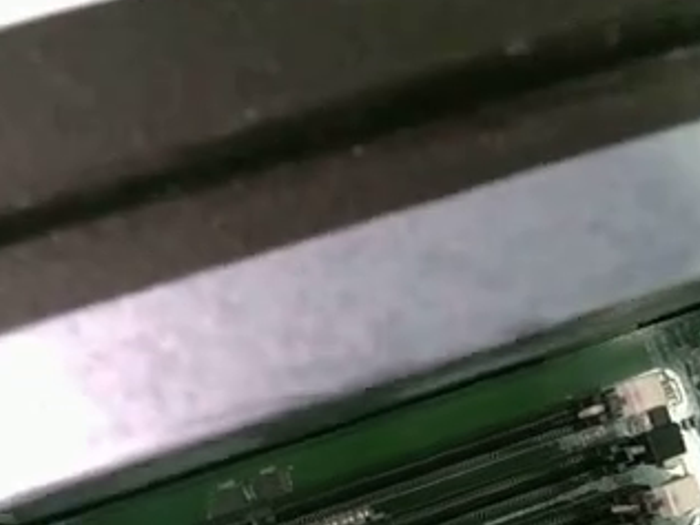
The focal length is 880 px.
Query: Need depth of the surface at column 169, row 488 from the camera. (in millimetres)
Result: 177 millimetres.
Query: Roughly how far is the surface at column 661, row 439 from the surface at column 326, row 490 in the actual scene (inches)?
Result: 2.7 inches.
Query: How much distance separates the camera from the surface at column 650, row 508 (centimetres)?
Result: 17.5 centimetres.
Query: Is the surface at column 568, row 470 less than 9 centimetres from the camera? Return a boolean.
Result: False
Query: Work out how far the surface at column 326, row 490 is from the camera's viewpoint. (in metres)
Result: 0.177 metres.
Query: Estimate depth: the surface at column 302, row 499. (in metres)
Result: 0.176 metres.
